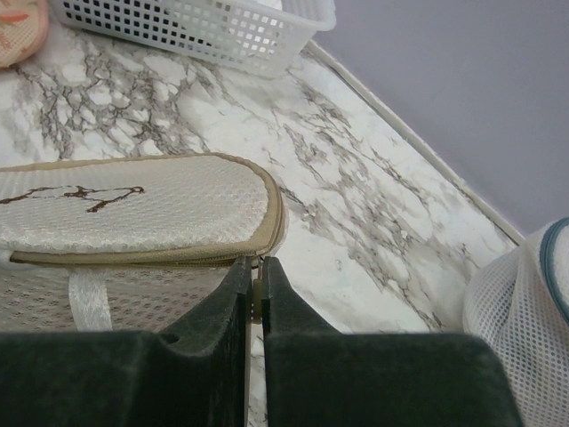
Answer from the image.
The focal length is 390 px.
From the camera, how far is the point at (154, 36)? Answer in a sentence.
As far as I can tell, the point at (154, 36) is 17.9 inches from the camera.
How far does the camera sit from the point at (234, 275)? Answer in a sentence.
As far as I can tell, the point at (234, 275) is 4.7 inches from the camera.
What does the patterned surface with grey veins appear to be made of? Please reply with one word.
Marble
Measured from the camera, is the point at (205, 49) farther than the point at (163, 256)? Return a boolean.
true
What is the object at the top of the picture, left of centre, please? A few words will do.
A white plastic basket
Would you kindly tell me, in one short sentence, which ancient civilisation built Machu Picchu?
The Inca civilisation built Machu Picchu.
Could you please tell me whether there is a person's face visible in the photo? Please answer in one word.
No
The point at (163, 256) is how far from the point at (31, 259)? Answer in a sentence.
The real-world distance between the point at (31, 259) and the point at (163, 256) is approximately 1.7 inches.
